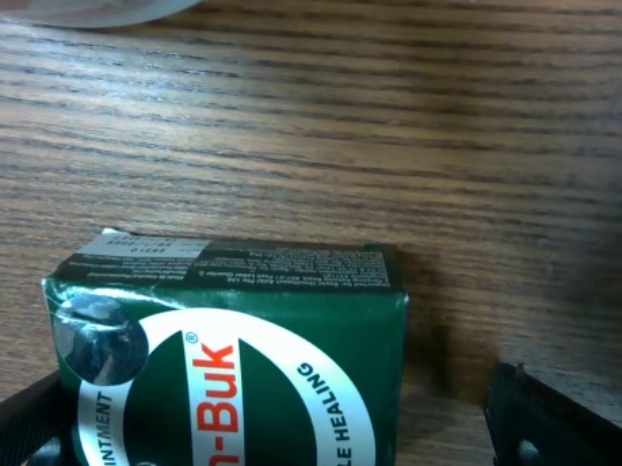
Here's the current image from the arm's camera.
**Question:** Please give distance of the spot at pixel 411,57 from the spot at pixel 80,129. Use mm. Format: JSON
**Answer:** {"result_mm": 69}

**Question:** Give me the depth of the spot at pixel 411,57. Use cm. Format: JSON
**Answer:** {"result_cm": 8.2}

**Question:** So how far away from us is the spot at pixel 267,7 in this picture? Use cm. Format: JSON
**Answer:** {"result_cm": 8.1}

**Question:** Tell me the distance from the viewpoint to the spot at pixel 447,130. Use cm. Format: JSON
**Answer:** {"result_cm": 8.5}

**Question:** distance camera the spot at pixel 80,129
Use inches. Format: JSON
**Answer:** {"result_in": 3.6}

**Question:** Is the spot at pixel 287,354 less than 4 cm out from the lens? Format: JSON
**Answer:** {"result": false}

